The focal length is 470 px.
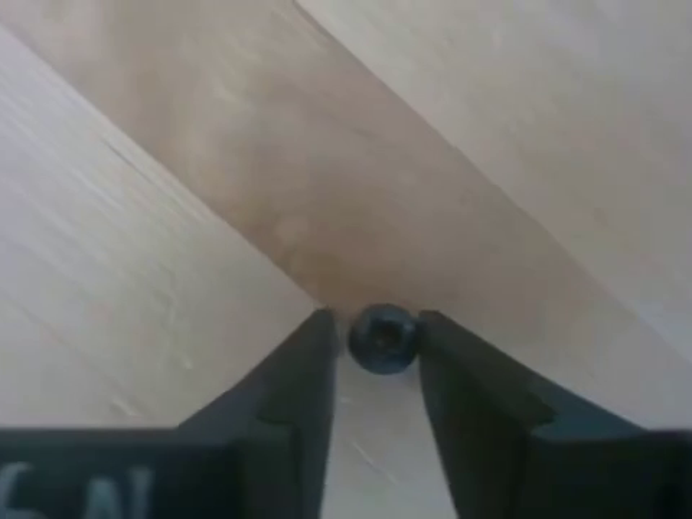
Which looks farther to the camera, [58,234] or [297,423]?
[58,234]

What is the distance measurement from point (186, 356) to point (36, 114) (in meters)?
0.056

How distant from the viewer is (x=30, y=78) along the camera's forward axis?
9.0 centimetres

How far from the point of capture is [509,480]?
0.198 ft

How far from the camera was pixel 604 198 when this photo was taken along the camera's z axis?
94mm

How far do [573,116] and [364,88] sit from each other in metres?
0.042

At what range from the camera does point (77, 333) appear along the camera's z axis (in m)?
0.093

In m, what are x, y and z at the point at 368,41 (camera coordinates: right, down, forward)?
(0.004, -0.042, 0.091)

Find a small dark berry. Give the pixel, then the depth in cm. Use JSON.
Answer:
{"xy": [385, 339], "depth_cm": 9.4}

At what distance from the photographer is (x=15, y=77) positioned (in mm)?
90

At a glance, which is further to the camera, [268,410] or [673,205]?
[673,205]

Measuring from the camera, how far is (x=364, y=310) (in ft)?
0.312

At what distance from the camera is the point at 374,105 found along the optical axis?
0.301 feet

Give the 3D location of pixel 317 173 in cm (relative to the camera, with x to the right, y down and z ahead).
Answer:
(-0.6, -1.7, 9.2)

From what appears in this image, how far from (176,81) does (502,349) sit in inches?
3.31

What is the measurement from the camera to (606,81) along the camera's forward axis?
9.3 cm

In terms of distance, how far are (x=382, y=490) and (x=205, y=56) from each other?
0.309 ft
